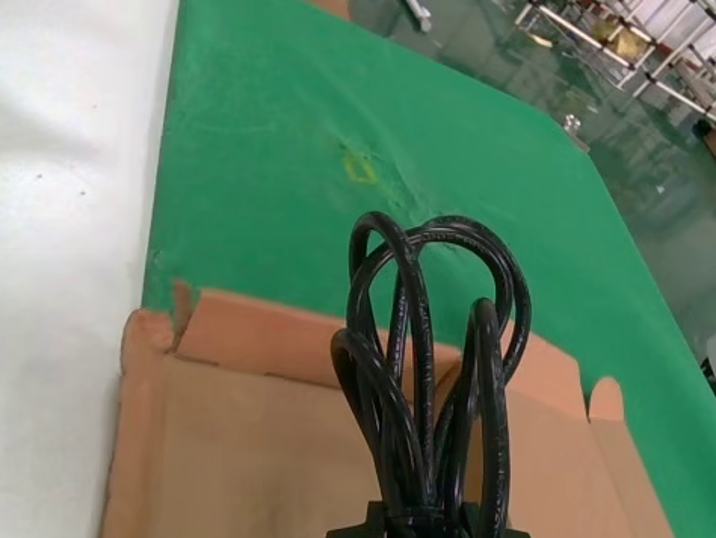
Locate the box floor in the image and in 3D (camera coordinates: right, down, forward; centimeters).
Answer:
(245,502), at (-5.9, 12.3, 30.7)

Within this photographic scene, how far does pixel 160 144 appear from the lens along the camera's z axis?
1.513ft

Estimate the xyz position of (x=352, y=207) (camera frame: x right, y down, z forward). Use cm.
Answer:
(-0.4, -5.2, 51.7)

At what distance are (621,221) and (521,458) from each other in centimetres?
51.1

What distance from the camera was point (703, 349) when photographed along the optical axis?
8.138 feet

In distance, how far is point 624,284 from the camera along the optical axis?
2.213 feet

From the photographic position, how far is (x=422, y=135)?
657 mm

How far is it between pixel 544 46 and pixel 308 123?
4.036 meters

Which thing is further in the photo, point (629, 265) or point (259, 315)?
point (629, 265)

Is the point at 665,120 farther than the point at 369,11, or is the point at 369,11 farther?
the point at 665,120

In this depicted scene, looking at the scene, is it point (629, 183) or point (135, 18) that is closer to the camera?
point (135, 18)

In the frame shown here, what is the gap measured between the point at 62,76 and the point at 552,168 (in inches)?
22.54

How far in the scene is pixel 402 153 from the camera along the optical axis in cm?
61.3

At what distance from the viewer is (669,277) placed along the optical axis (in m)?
2.831

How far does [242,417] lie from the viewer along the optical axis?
0.337 m

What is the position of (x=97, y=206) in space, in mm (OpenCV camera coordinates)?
(-169, -40, 395)

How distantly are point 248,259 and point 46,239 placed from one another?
0.126m

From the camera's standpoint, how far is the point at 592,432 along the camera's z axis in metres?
0.481
